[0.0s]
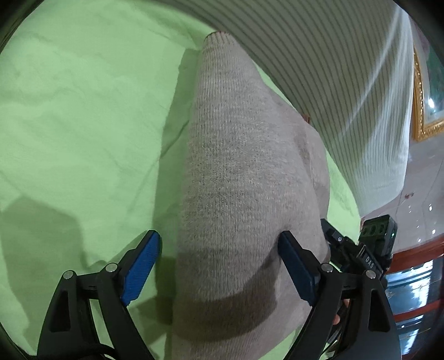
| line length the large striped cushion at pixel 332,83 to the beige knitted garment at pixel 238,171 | 7.8 inches. |
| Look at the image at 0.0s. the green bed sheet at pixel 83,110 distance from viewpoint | 3.1 inches. |
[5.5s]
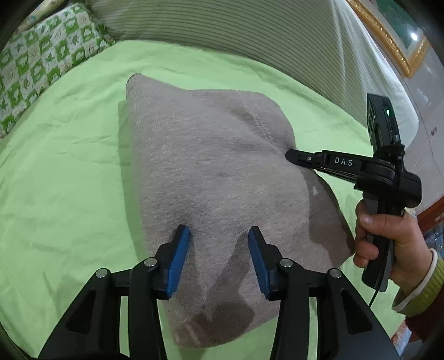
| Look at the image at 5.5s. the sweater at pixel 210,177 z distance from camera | 5.4 inches. |
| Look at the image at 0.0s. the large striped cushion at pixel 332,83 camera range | 6.3 inches. |
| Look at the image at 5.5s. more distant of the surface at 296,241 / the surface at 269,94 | The surface at 269,94. |
